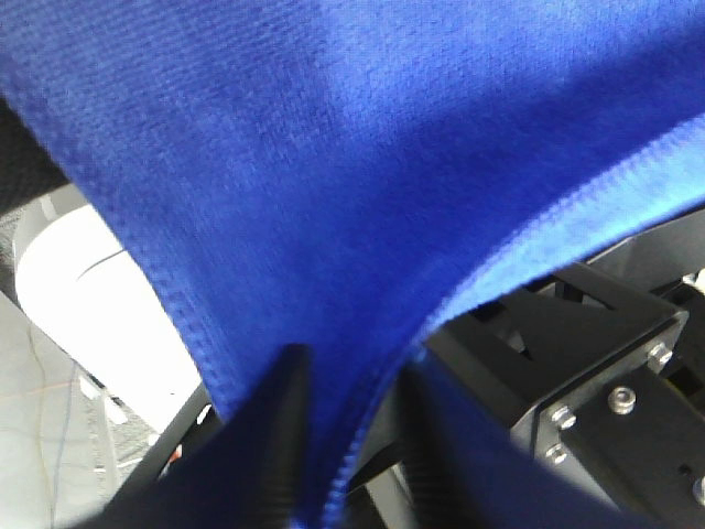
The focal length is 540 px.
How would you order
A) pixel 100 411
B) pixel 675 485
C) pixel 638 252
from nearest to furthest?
pixel 675 485 → pixel 638 252 → pixel 100 411

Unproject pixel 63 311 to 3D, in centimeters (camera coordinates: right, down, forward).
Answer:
(-19.1, 4.7, 36.5)

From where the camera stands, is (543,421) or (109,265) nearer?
(543,421)

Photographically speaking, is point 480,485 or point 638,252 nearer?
point 480,485

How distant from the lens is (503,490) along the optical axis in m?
0.066

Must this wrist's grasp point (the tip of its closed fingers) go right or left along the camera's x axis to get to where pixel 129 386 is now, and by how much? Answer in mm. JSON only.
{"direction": "left", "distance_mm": 179}

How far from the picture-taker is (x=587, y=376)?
21.4 cm

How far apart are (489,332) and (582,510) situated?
0.647ft

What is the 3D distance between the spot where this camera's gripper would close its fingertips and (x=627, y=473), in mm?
146

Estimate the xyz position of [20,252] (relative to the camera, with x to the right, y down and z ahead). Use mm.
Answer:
(-204, 8, 339)

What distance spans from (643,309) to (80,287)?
32.4cm

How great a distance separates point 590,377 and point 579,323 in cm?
2.9

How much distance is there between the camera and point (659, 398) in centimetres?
21.9

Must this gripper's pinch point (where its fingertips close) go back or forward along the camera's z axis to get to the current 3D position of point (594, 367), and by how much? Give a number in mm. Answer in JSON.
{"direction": "forward", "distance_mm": 95}

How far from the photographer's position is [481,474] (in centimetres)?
7.0

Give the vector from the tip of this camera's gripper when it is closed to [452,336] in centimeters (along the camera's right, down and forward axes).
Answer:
(4.9, 1.4, 14.0)

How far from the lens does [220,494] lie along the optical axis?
0.213 feet

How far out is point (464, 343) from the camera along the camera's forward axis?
25.4 cm

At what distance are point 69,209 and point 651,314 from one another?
319 mm

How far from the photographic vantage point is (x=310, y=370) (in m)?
0.107

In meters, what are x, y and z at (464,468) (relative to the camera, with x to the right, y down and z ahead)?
(0.015, 0.030, 0.072)

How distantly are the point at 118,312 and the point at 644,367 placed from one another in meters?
0.324

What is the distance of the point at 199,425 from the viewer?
0.294 meters

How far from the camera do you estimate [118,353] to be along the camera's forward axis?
411 mm

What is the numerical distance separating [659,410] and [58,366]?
3.553 feet

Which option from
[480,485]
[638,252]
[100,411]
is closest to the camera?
[480,485]
